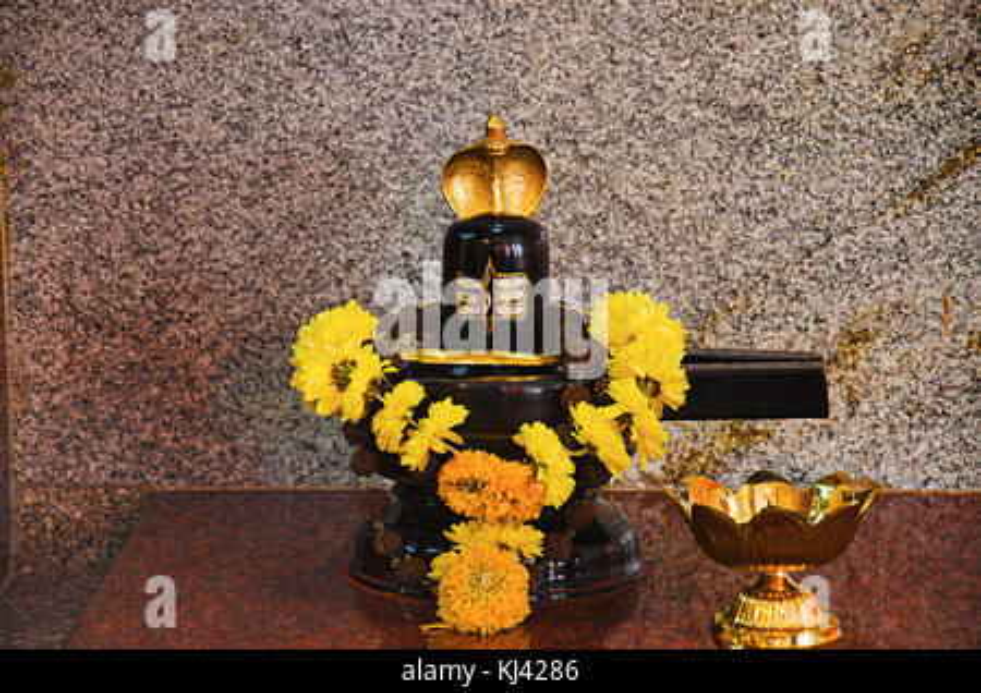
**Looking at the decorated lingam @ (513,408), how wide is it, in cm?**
24.5 cm.

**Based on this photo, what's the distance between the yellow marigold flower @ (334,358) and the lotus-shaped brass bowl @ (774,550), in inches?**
11.4 in.

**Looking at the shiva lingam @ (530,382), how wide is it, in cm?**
30.0 cm.

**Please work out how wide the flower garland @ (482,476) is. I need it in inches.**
8.1 in.

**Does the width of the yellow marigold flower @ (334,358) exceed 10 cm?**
No.

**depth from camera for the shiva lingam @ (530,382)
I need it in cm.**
100.9 cm.

